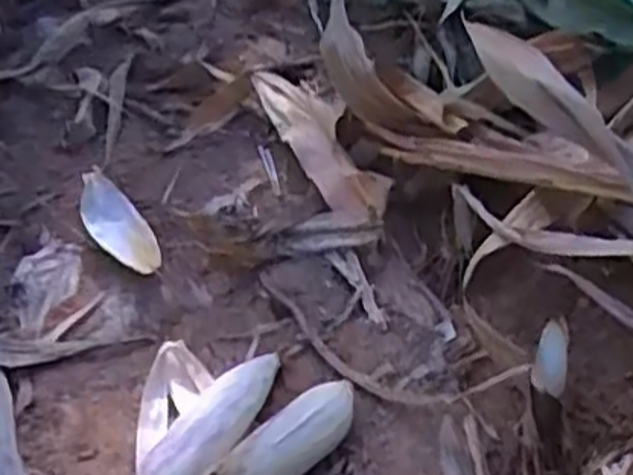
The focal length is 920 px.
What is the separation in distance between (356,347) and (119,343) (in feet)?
0.858

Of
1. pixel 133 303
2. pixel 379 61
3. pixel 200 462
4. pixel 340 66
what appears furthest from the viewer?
pixel 379 61

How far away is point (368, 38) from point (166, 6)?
0.381 metres

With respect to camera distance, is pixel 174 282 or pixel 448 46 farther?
pixel 448 46

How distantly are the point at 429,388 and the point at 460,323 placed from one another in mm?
106

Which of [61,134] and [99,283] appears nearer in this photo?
[99,283]

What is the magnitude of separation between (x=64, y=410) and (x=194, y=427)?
6.26 inches

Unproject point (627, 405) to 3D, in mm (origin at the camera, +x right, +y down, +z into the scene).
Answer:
(304, 164, 883)

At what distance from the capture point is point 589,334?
0.989 m

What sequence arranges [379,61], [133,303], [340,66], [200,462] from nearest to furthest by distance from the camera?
[200,462] → [133,303] → [340,66] → [379,61]

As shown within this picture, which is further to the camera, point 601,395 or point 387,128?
point 387,128

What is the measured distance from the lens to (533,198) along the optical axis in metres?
0.941

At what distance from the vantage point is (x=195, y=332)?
3.343ft

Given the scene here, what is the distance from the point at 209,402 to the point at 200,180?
41.4 cm

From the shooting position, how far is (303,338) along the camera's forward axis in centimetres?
100.0

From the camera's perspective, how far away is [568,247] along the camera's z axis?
0.828 m

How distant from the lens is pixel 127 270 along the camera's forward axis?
1.061 meters

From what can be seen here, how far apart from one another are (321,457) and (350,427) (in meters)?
0.043

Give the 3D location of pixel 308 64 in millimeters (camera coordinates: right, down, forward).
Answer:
(-13, -268, 1427)

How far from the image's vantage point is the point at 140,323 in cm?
103.9

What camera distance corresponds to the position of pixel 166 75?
136.0 cm

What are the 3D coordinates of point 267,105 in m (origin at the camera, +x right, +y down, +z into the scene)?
(-0.068, -0.181, 1.262)

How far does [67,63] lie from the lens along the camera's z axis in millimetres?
1403
